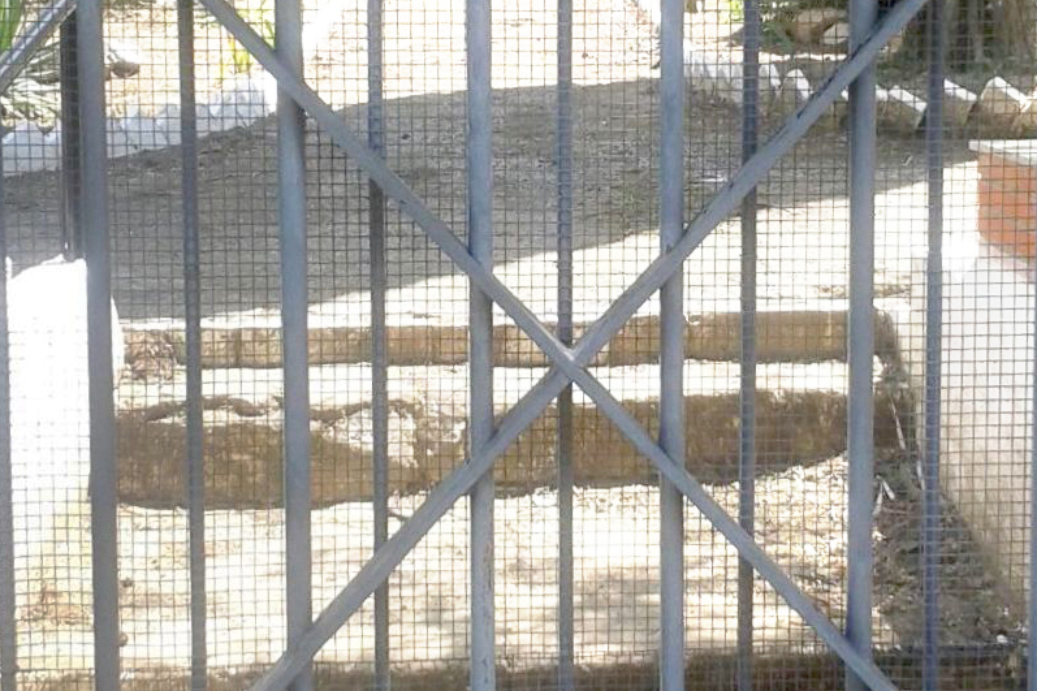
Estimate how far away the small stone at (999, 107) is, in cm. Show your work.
Endpoints: (971, 111), (1036, 111)
True size ≈ 18.0 cm
Size in the image = 1036 − 971 = 65 px
Focal length ≈ 1890 px
Depth = focal length × true size ÷ size in the image = 1890 × 18.0 ÷ 65 = 523.4 cm
